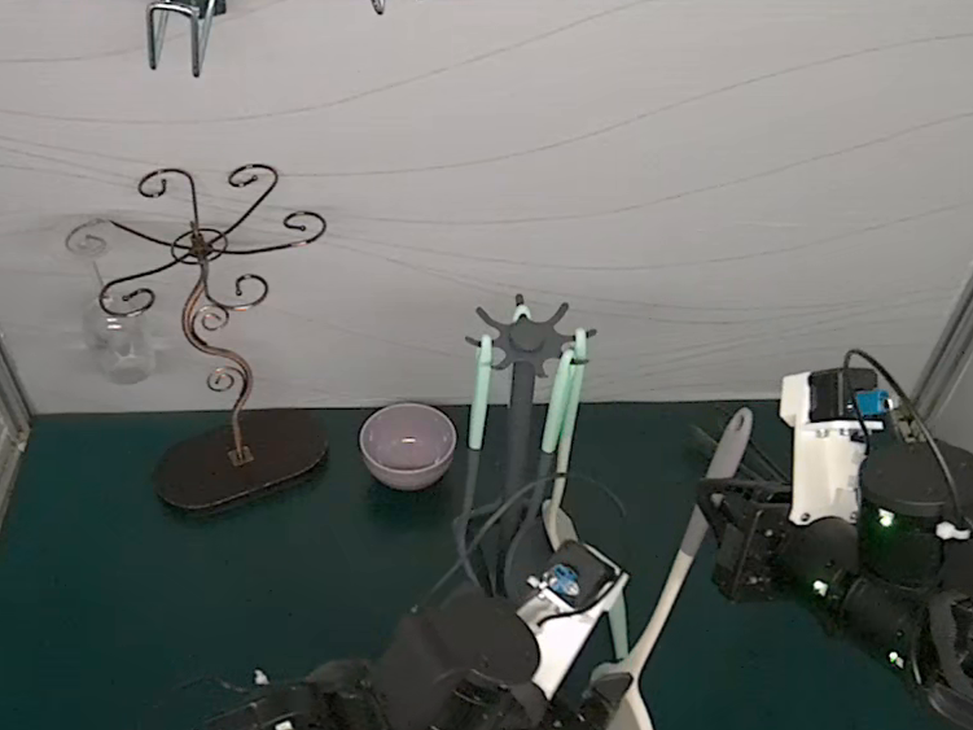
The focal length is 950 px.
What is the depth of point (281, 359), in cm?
118.8
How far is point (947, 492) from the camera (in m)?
0.45
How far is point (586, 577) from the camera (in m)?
0.54
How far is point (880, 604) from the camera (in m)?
0.50
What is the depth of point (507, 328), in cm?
73.9
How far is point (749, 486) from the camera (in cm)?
59.4
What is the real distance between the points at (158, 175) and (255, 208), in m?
0.12
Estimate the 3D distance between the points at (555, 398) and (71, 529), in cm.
63.3
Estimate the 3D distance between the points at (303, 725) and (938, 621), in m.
0.31
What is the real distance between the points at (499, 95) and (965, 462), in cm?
62.3
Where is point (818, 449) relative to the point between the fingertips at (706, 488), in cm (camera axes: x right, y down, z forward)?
3.7, -2.2, -10.2
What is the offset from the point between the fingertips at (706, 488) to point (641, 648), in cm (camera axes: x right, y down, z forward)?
-3.3, 12.1, 5.6
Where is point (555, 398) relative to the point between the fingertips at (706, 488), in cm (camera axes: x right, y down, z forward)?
-9.6, -7.1, 7.9
